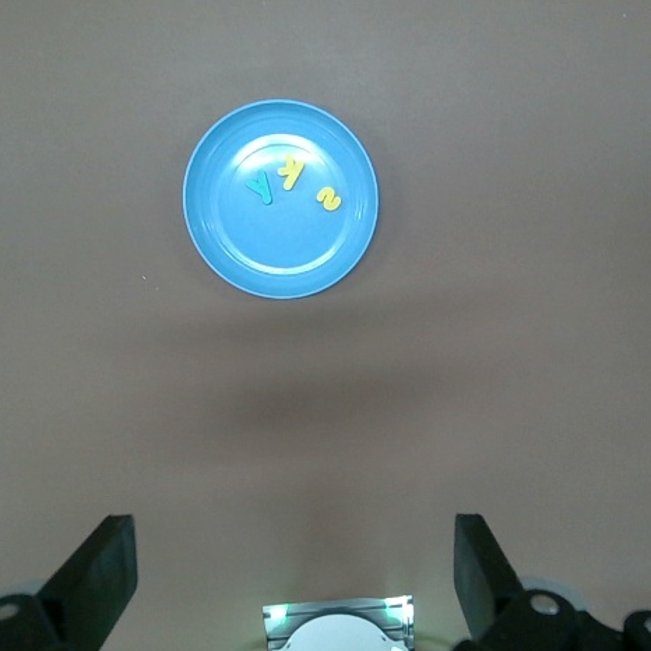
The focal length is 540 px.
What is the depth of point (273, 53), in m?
0.535
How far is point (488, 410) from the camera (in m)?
0.631
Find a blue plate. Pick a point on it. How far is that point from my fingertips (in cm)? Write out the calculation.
Where the fingertips would meet: pixel (297, 526), depth ~ 16.4 cm
Blue plate: pixel (281, 197), depth ~ 56.2 cm
Ahead = object depth - fingertip depth = 56.2 - 16.4 = 39.8 cm
Right of the fingertips ~ -4.1 cm
Down from the fingertips ~ -19.1 cm
Distance = sqrt(ahead**2 + right**2 + down**2) = sqrt(39.8**2 + (-4.1)**2 + (-19.1)**2) = 44.3 cm
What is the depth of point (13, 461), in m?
0.633
